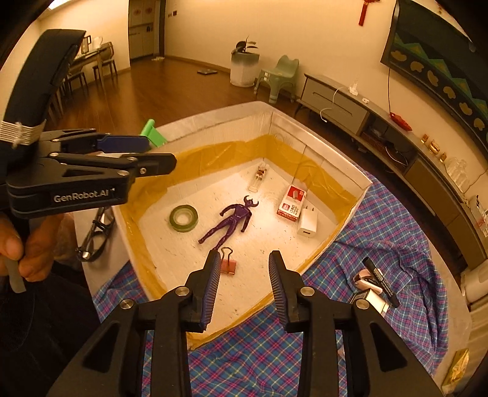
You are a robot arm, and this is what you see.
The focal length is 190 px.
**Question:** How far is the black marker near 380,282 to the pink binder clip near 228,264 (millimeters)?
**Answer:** 253 millimeters

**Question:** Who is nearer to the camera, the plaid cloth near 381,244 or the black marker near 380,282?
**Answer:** the black marker

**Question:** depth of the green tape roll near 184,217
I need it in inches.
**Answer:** 11.8 inches

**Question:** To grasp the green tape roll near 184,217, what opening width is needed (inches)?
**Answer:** 1.9 inches

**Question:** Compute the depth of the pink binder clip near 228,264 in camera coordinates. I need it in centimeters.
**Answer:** 25.1 centimeters

